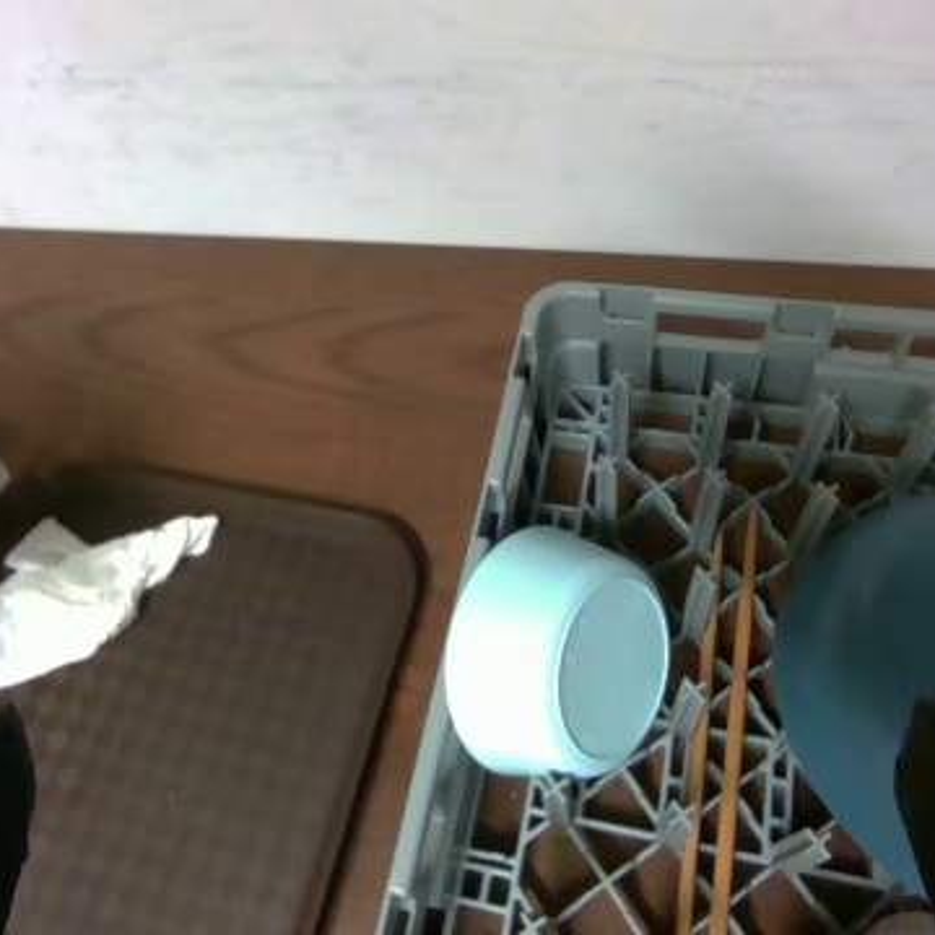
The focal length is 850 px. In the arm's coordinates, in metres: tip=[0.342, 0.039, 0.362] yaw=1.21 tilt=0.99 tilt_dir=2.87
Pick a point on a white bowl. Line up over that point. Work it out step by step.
White bowl: pixel (557, 653)
Where the gripper would land: below the picture
Error right in the picture ≈ 0.000 m
Error up in the picture ≈ 0.098 m
Picture right, in the arm's axes = (cos(yaw), sin(yaw)) = (cos(1.21), sin(1.21)) = (0.353, 0.936)
Picture up, in the arm's axes = (-sin(yaw), cos(yaw)) = (-0.936, 0.353)
Move = error right × picture right + error up × picture up = 0.000 × (0.353, 0.936) + 0.098 × (-0.936, 0.353) = (-0.092, 0.035) m
Goal = tip + move = (0.342, 0.039) + (-0.092, 0.035) = (0.250, 0.074) m
Length of the move = √((-0.092)² + 0.035²) = 0.098 m
Lined up before moving (within 0.02 m)? 0.098 ≥ 0.02, so no
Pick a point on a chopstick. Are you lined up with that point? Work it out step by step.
Chopstick: pixel (712, 627)
Where the gripper would land: below the picture
Error right in the picture ≈ 0.080 m
Error up in the picture ≈ 0.145 m
Picture right, in the arm's axes = (cos(yaw), sin(yaw)) = (cos(1.21), sin(1.21)) = (0.353, 0.936)
Picture up, in the arm's axes = (-sin(yaw), cos(yaw)) = (-0.936, 0.353)
Move = error right × picture right + error up × picture up = 0.080 × (0.353, 0.936) + 0.145 × (-0.936, 0.353) = (-0.107, 0.126) m
Goal = tip + move = (0.342, 0.039) + (-0.107, 0.126) = (0.235, 0.165) m
Length of the move = √((-0.107)² + 0.126²) = 0.165 m
Lined up (within 0.02 m)? 0.165 ≥ 0.02, so no
